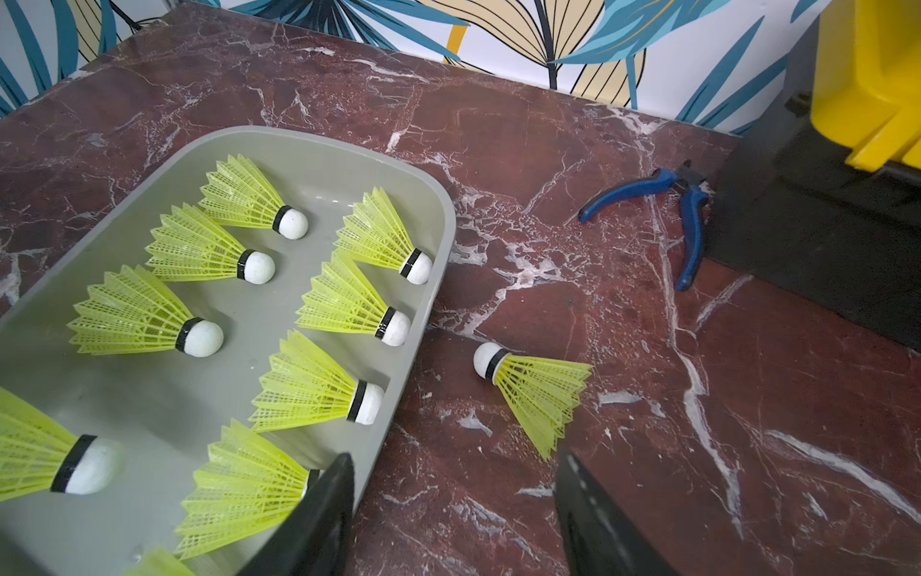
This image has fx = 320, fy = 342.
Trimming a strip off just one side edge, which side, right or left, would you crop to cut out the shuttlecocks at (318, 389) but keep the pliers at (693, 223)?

left

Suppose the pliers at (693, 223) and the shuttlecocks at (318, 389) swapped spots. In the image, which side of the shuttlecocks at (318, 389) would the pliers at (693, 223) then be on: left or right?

left

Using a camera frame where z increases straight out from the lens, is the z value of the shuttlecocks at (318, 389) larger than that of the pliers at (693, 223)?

no

